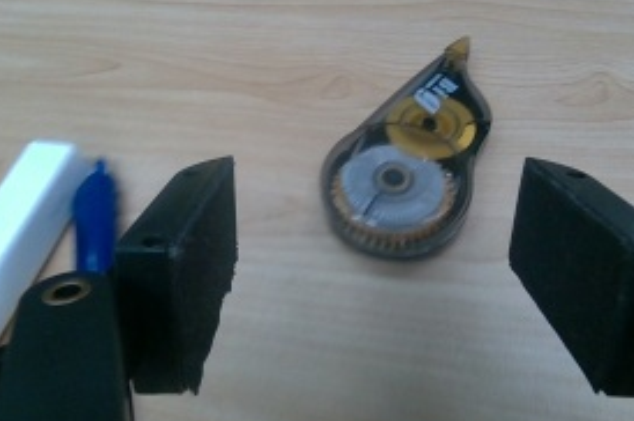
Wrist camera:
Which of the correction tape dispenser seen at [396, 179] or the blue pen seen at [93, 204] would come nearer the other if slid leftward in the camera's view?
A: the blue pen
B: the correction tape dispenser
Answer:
B
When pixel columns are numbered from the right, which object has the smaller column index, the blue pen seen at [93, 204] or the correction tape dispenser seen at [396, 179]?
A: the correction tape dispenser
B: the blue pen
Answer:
A
